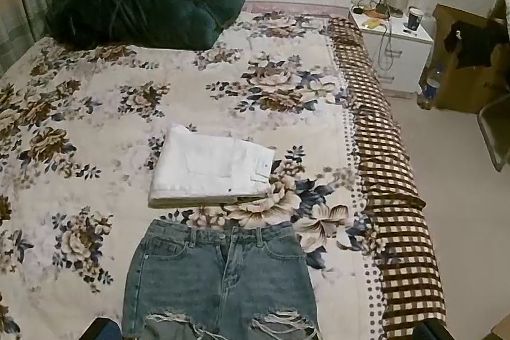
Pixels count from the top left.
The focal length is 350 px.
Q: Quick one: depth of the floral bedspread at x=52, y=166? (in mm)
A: 944 millimetres.
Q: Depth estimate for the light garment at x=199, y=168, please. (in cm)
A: 90.3 centimetres.
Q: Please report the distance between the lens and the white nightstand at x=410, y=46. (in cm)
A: 169.2 centimetres.
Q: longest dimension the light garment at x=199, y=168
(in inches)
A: 12.4 inches.
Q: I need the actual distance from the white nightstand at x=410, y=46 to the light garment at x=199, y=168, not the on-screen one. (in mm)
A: 1546 millimetres.
